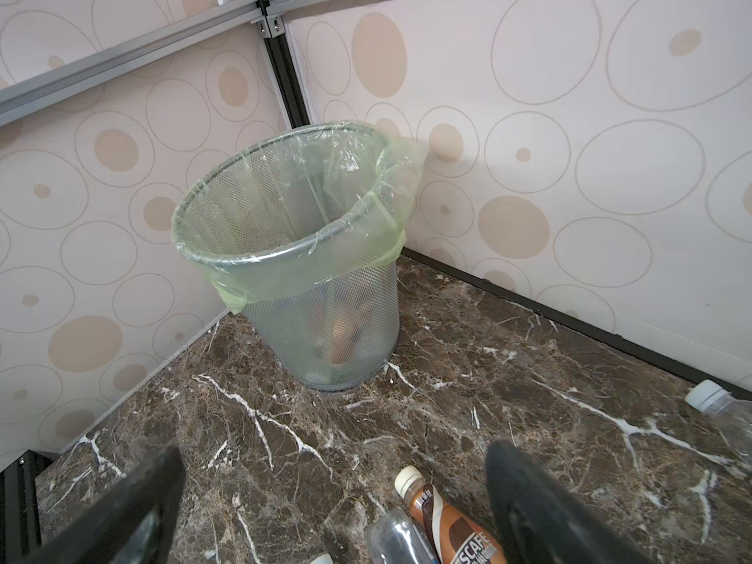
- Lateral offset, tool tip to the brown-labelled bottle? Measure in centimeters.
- 12.0cm to the right
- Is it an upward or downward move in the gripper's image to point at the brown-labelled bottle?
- Down
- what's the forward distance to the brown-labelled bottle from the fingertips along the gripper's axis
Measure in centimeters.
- 9.6cm
